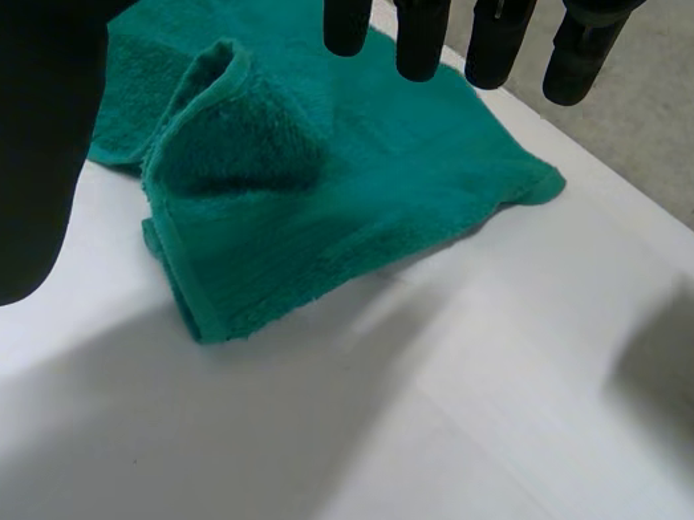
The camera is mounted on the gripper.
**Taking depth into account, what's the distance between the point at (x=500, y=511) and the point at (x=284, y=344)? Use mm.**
96

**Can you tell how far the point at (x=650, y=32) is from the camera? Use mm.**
579

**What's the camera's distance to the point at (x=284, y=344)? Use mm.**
190

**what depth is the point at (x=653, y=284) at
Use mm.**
416

